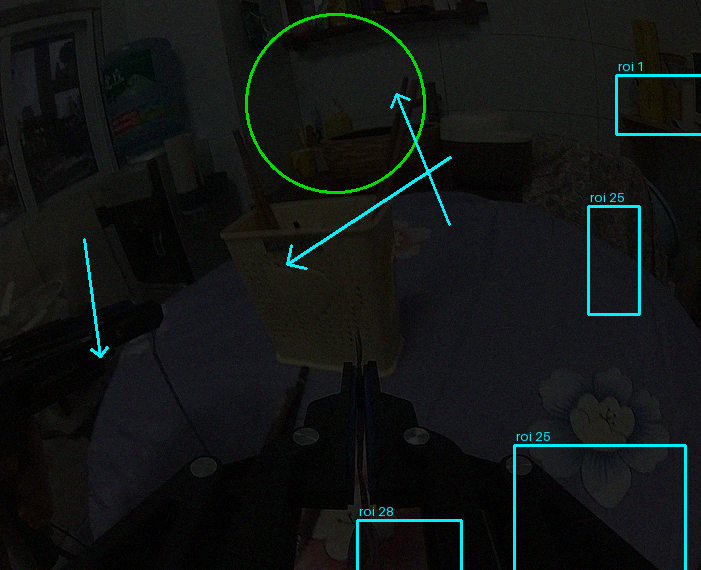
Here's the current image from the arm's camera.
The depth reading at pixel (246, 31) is 82.2 cm.
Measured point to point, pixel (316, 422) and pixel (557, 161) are 87.2 cm apart.
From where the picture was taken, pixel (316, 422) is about 9.1 cm away.
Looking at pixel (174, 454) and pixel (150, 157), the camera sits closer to pixel (174, 454).
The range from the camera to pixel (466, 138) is 66.3 cm.
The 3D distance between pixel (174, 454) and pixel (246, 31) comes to 117.5 cm.
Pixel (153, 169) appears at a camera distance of 77.7 cm.
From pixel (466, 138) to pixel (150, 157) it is 86.0 cm.
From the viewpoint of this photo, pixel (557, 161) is 67.6 cm away.
